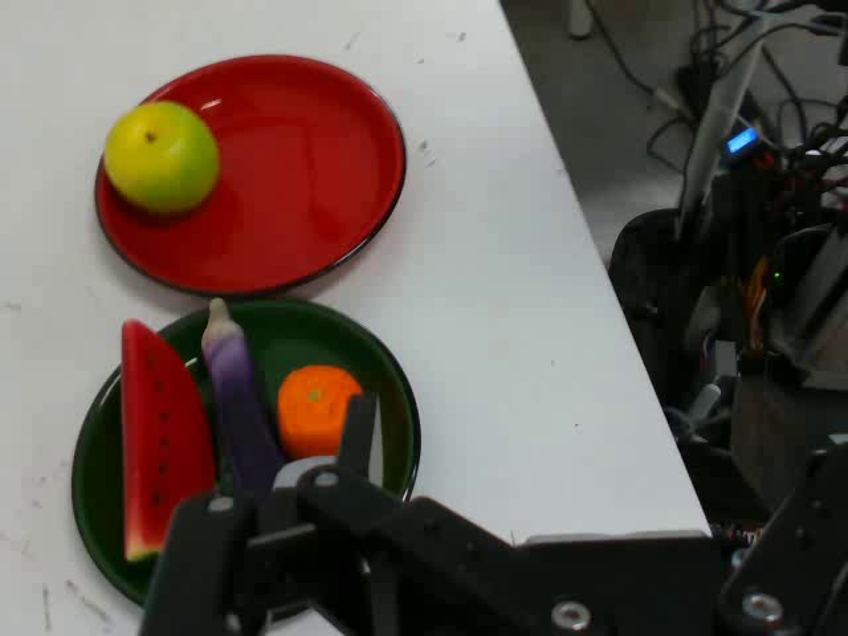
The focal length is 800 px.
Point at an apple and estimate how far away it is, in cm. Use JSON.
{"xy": [160, 155], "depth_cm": 58.2}
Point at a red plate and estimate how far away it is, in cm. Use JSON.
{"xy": [310, 142], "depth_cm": 65.7}
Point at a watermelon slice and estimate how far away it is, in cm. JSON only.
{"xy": [160, 437], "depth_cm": 45.9}
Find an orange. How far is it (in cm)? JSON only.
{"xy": [316, 391], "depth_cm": 50.3}
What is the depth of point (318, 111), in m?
0.667
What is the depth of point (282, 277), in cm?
58.9
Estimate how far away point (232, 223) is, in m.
0.621
